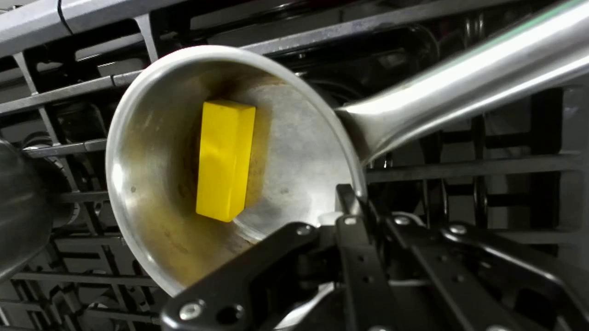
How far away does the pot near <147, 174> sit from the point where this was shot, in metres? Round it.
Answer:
0.22 metres
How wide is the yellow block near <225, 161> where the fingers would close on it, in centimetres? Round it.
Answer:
3 centimetres
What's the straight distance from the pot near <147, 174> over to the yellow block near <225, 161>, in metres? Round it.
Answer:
0.05 metres
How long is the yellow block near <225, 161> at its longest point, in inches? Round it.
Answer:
3 inches
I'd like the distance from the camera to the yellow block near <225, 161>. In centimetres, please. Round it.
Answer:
22 centimetres
